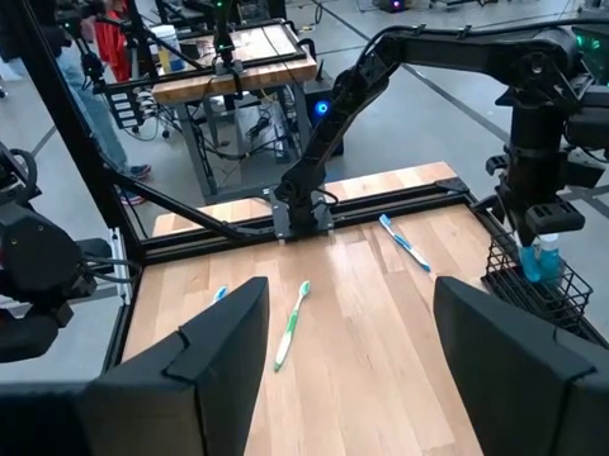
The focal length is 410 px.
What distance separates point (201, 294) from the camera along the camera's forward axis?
0.792 m

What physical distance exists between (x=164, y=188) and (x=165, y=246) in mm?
2012

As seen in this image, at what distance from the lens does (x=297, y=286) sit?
2.547 ft

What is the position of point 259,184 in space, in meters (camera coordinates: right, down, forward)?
(-0.254, -0.251, 2.361)

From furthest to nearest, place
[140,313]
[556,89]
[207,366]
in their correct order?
[140,313] → [556,89] → [207,366]

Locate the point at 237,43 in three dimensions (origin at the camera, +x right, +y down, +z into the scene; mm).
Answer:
(-370, -1033, 2296)

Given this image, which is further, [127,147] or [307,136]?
[127,147]

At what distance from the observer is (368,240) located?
0.858 m

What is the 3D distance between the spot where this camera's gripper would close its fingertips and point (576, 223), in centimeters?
46.6

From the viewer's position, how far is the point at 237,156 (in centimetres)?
252.1

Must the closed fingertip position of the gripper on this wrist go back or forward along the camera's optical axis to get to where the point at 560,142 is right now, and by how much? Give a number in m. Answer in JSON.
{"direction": "forward", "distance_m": 0.372}

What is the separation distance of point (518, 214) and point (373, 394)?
1.046 feet

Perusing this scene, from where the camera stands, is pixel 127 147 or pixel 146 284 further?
pixel 127 147

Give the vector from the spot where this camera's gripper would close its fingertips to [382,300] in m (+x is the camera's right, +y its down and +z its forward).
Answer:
(0.124, 0.110, 0.611)

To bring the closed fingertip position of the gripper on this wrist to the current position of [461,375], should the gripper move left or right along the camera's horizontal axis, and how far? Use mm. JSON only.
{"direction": "right", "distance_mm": 21}

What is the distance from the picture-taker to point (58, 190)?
3.025 m

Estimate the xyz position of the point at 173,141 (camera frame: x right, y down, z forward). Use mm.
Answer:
(-1075, -715, 3403)

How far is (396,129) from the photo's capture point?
316.7cm

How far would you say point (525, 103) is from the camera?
0.460 metres

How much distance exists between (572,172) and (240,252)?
2.021 ft

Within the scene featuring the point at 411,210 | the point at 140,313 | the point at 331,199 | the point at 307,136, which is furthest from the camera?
the point at 307,136

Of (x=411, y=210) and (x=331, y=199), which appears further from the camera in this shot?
(x=331, y=199)

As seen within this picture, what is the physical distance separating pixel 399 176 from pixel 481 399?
0.984 meters

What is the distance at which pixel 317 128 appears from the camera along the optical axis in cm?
69.4

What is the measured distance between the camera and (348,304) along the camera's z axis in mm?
722

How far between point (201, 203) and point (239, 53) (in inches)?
36.43

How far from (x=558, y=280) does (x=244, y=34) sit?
2.339m
